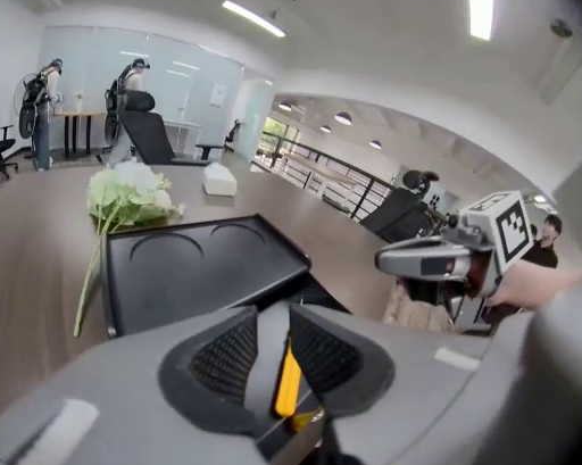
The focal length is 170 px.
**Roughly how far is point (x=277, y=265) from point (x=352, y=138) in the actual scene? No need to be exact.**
472 cm

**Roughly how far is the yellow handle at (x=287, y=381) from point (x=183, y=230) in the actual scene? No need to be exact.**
22 cm

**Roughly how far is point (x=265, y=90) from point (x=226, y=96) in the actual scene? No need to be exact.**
107 cm

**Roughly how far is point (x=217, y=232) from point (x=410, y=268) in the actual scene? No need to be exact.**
25 cm

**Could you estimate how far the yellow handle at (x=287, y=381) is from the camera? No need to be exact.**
15 cm

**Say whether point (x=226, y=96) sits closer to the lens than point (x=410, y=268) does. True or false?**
False

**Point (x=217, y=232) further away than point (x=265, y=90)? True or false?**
False

